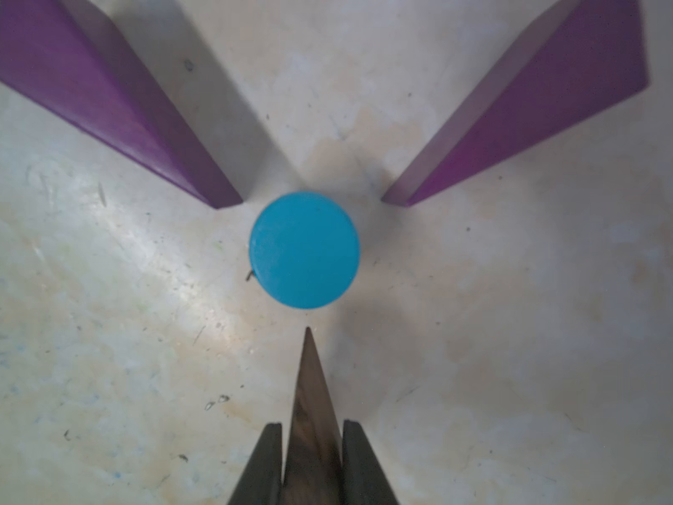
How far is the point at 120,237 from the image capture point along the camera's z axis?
100mm

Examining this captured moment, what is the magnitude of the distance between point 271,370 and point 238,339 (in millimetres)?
18

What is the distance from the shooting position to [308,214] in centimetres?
7.2

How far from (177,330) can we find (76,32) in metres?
0.090

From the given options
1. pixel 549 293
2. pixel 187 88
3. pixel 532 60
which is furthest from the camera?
pixel 549 293

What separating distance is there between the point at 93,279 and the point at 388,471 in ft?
0.482

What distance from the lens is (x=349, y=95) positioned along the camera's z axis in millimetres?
95

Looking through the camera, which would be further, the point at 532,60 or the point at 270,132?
the point at 270,132

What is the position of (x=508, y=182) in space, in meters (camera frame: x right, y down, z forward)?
(0.059, -0.022, 0.104)

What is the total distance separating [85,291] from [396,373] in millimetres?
129

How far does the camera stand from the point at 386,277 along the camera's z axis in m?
0.108

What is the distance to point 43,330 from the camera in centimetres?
10.6

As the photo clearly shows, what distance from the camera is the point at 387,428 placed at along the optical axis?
0.400 feet

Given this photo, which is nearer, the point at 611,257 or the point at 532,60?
the point at 532,60

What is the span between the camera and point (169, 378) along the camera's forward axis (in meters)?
0.113

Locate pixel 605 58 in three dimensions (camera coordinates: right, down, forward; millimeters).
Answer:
(60, -40, 71)

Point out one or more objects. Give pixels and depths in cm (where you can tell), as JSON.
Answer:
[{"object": "blue cylinder", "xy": [304, 249], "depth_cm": 7.3}, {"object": "dark brown wedge", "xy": [308, 390]}]

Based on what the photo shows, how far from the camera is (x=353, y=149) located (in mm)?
98
